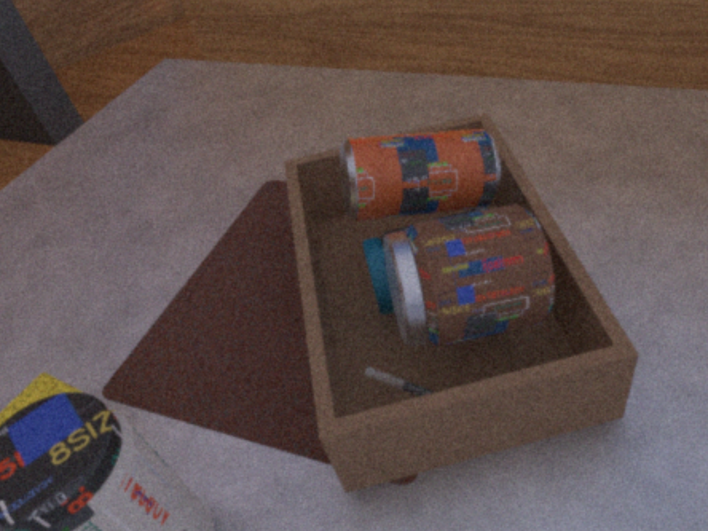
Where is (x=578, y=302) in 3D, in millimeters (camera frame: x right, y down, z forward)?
(157, 26, 406)

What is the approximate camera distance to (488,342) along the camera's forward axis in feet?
1.531

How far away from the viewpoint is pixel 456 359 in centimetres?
46.1

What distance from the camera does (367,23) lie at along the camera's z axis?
2.919 ft

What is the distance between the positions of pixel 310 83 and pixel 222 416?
0.521m

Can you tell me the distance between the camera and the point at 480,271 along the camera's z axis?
1.214 ft

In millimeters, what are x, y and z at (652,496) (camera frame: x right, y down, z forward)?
(190, 147, 362)

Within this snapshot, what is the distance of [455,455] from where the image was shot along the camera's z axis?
39.7 centimetres

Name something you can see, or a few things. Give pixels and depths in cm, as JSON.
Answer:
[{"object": "jar", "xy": [91, 503], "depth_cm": 30.0}, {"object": "can", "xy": [418, 173], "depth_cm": 45.9}, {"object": "pen", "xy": [397, 383], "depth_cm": 44.9}]

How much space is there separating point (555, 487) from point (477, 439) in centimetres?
5.9

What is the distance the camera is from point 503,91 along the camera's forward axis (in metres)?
0.732

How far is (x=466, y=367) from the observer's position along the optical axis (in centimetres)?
45.4

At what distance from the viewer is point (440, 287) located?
369 mm

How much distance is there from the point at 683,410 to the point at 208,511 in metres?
0.334

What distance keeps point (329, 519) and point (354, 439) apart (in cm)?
7.5
